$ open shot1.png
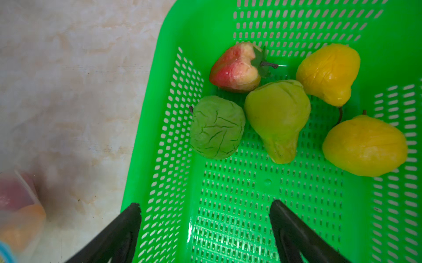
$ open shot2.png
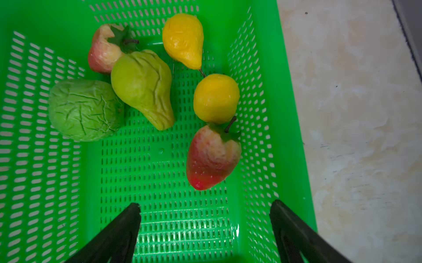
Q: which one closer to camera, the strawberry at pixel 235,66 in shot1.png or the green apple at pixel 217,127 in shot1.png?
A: The green apple
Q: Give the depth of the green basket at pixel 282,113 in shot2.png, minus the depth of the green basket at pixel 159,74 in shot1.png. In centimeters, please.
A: -2.8 cm
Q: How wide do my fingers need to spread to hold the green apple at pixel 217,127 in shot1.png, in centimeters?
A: Approx. 5.5 cm
